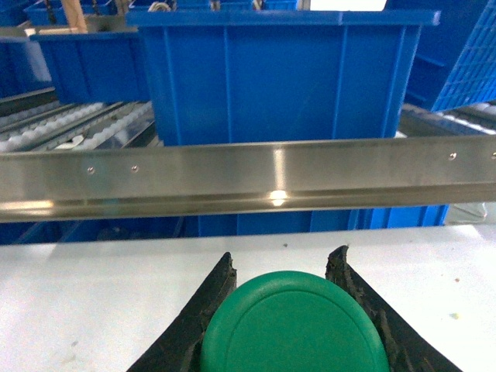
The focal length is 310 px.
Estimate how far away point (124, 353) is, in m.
0.35
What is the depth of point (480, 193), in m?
0.42
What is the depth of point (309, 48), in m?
0.35
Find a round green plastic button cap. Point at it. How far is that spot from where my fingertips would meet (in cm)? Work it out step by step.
Where the fingertips would meet: at (281, 263), depth ≈ 10.1 cm
Round green plastic button cap: at (288, 321), depth ≈ 6.8 cm
Ahead = object depth - fingertip depth = 6.8 - 10.1 = -3.3 cm
Right of the fingertips ≈ -0.1 cm
Down from the fingertips ≈ 0.5 cm
Straight-line distance = sqrt(ahead^2 + right^2 + down^2) = sqrt((-3.3)^2 + (-0.1)^2 + 0.5^2) = 3.3 cm
